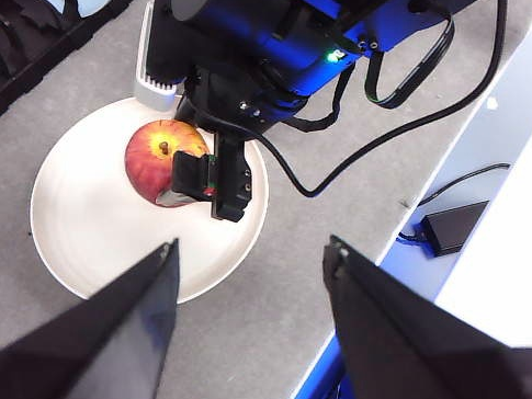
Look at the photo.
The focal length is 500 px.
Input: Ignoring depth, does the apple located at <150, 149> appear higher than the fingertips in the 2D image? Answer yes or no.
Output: Yes.
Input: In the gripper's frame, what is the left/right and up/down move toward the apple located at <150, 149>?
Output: Left 0.069 meters and down 0.044 meters.
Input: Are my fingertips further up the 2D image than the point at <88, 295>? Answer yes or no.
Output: Yes.
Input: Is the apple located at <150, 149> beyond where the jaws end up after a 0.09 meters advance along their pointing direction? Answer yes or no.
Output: Yes.
